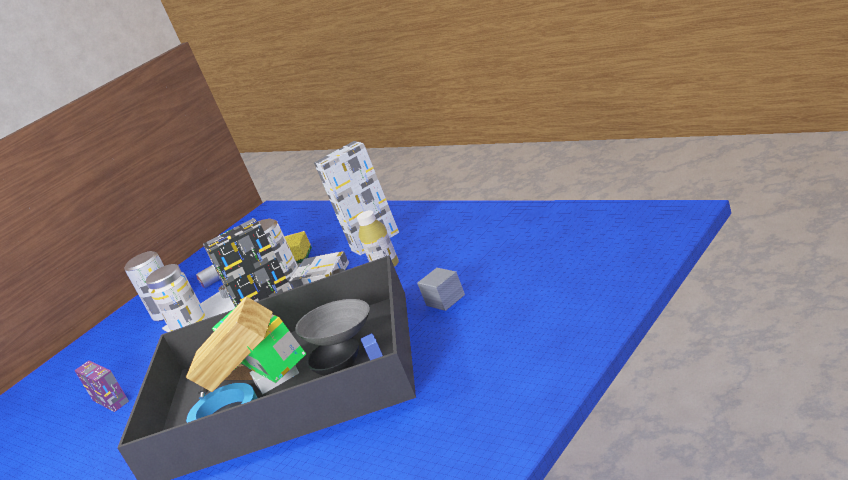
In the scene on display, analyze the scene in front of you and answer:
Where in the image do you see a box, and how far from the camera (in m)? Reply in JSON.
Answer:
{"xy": [246, 263], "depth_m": 1.491}

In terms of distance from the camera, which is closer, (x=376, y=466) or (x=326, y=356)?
(x=376, y=466)

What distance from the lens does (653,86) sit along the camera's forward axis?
138.52 inches

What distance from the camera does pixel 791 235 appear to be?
2692 mm

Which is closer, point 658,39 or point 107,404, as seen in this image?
point 107,404

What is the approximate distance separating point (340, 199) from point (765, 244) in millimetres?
1582

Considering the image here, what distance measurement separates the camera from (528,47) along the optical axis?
148.99 inches

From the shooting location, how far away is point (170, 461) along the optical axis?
1.232 metres

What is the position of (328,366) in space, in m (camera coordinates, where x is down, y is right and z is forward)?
(0.189, -0.142, 1.353)

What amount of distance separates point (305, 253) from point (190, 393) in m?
0.401

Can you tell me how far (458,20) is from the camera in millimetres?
3936

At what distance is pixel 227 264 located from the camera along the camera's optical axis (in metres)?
1.477

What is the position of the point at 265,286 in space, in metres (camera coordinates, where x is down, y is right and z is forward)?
(0.078, -0.265, 1.515)

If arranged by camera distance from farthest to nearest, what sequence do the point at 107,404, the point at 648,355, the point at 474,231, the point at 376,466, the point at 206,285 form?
1. the point at 648,355
2. the point at 206,285
3. the point at 474,231
4. the point at 107,404
5. the point at 376,466

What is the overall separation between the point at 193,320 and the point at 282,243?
0.209m

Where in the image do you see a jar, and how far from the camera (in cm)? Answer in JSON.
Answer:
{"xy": [174, 297], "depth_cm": 158.0}

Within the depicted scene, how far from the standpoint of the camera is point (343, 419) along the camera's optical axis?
1222 mm

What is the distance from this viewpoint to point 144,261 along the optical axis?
5.522 feet

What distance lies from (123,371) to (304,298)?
14.92 inches
